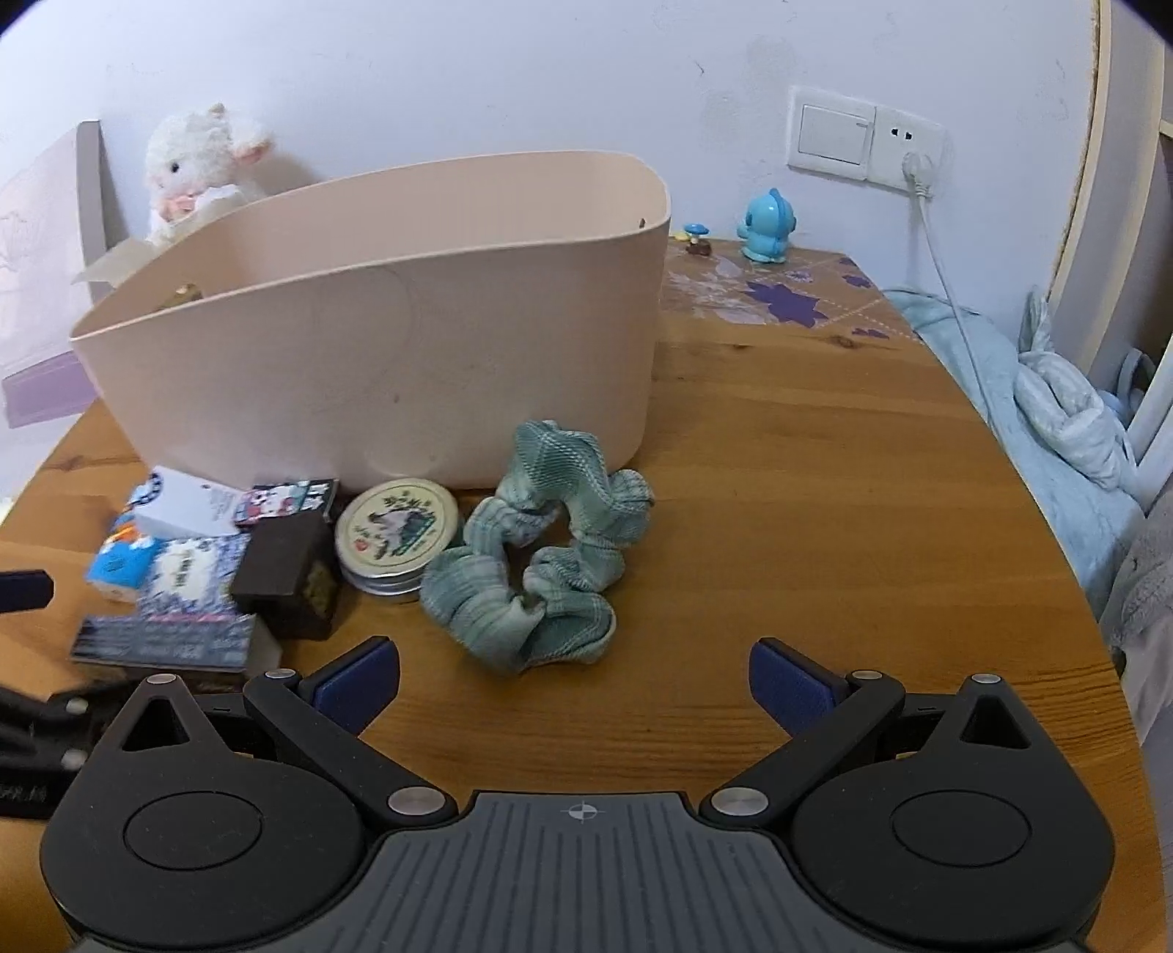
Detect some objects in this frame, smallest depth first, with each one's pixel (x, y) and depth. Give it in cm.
1. small cardboard box: [212, 649]; 16.3 cm
2. beige plastic bin: [363, 330]; 17.5 cm
3. green cloth: [561, 613]; 17.5 cm
4. small cardboard box: [287, 574]; 17.7 cm
5. small cardboard box: [189, 577]; 18.7 cm
6. small cardboard box: [123, 562]; 19.4 cm
7. round metal tin: [387, 536]; 20.2 cm
8. small cardboard box: [172, 504]; 20.5 cm
9. small cardboard box: [262, 501]; 21.4 cm
10. white plush toy: [199, 165]; 32.6 cm
11. white wall socket: [896, 133]; 37.7 cm
12. white power plug: [918, 171]; 38.7 cm
13. blue toy figurine: [767, 223]; 41.6 cm

